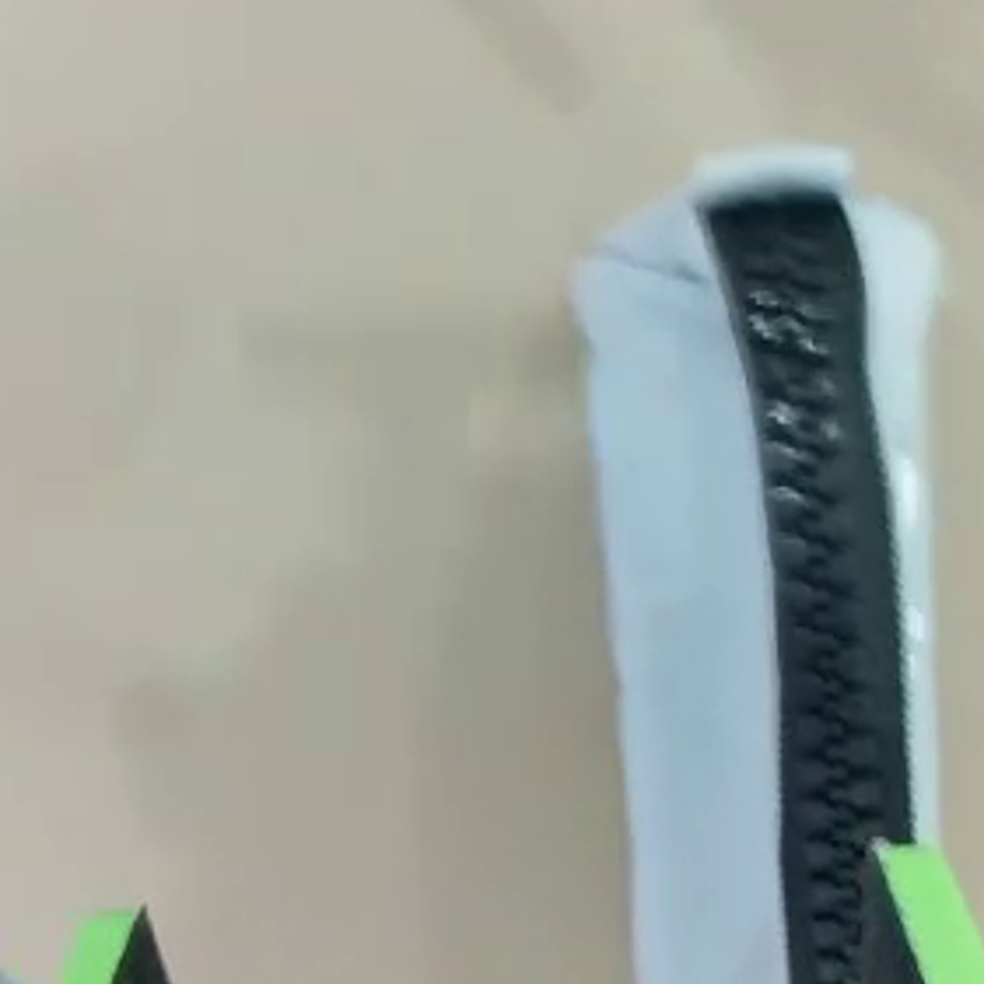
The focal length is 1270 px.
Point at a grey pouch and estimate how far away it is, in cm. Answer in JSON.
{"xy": [758, 309], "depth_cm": 22.0}
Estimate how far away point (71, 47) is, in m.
0.309
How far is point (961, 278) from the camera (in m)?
0.291
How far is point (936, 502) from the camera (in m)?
0.299
